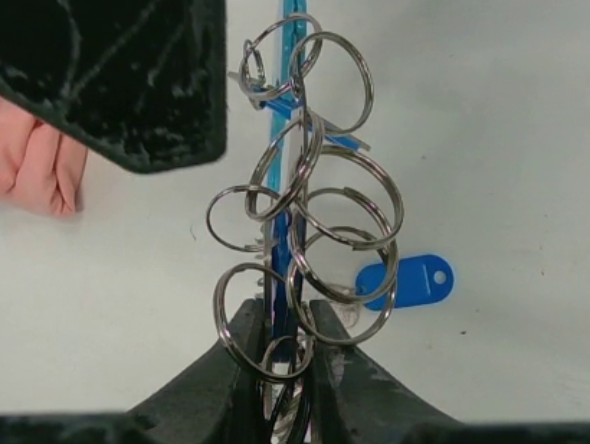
What's the depth to the spot at (393,320)?
Answer:
262 mm
What's the z-distance of the spot at (64,274) from the camera?
Answer:
417 mm
I'm wondering how far the spot at (487,189) is from the spot at (428,264).
Answer:
41 mm
Which of the spot at (487,189) and the spot at (422,413) is at the greater distance from the camera?
Answer:
the spot at (487,189)
distance camera the spot at (428,264)
Answer:
250 mm
What's the range from the camera to the spot at (163,307)?
Answer:
353 mm
Say the depth of the spot at (277,320).
Answer:
124 mm
